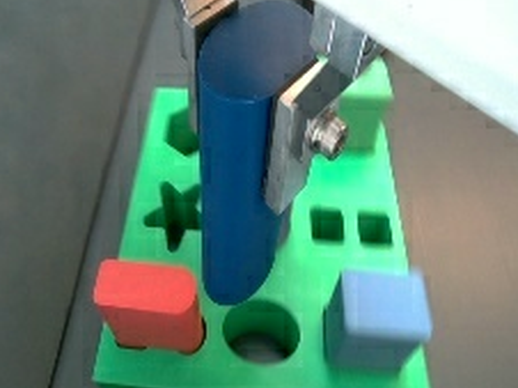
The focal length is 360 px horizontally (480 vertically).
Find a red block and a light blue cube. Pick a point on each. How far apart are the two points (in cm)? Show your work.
Red block: at (145, 304), depth ~ 21.6 cm
Light blue cube: at (372, 320), depth ~ 20.8 cm
Gap in the image plane ~ 13.4 cm
Depth gap = 21.6 - 20.8 = 0.8 cm
Distance = sqrt(gap in the image plane**2 + depth gap**2) = sqrt(13.4**2 + 0.8**2) = 13.4 cm
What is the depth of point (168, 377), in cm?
24.9
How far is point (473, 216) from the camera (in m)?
0.358
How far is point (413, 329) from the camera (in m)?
0.205
